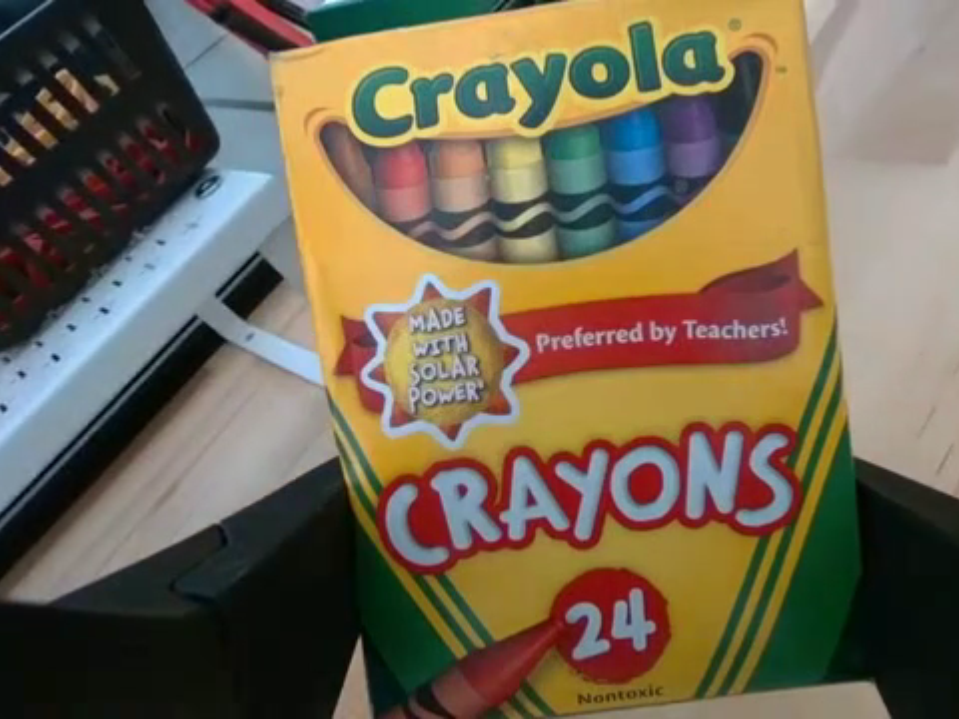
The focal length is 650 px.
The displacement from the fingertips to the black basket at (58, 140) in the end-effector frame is 13.2 cm left, 5.4 cm up and 7.4 cm forward.
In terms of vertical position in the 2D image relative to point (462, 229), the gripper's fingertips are further down.
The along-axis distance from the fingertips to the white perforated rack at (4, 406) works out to 4.6 cm.
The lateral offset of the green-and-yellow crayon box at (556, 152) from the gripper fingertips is 0.8 cm left.
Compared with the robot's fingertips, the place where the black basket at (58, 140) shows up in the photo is higher.
